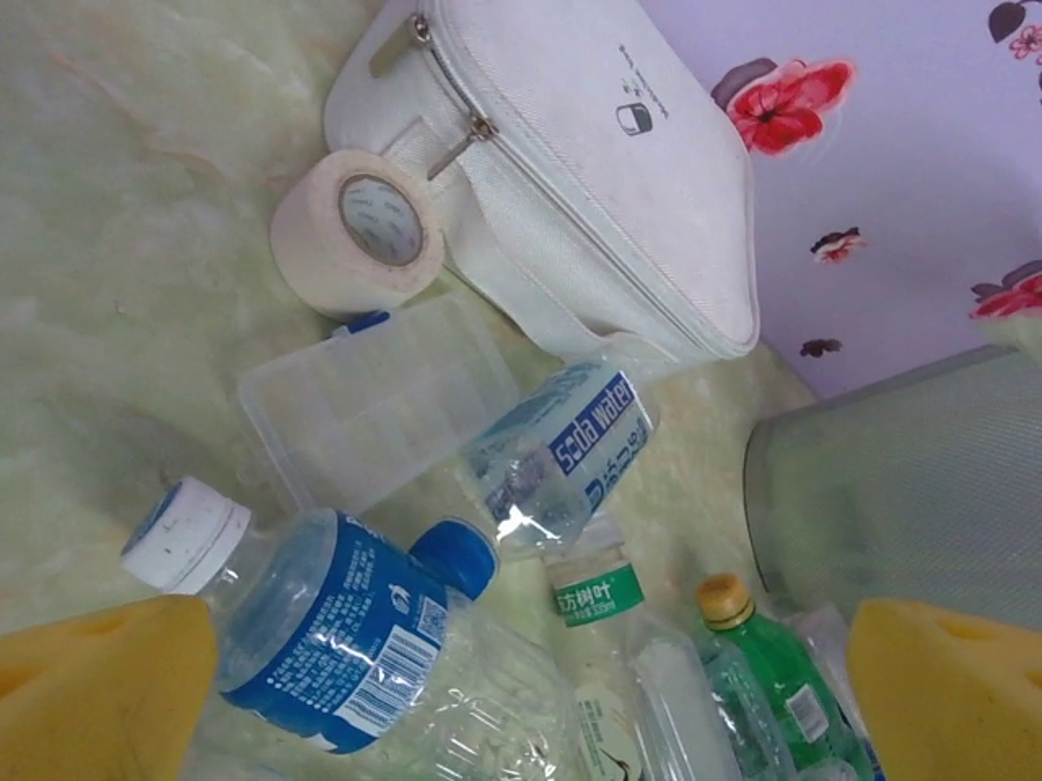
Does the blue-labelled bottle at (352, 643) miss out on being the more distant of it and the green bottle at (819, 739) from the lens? yes
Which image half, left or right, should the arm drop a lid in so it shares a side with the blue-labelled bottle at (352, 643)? left
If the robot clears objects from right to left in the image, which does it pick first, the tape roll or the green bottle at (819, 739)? the green bottle
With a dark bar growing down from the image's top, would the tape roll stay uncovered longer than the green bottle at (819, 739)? no
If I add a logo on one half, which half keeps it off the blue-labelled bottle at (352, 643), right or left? right
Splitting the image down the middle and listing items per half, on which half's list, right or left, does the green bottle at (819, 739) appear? right
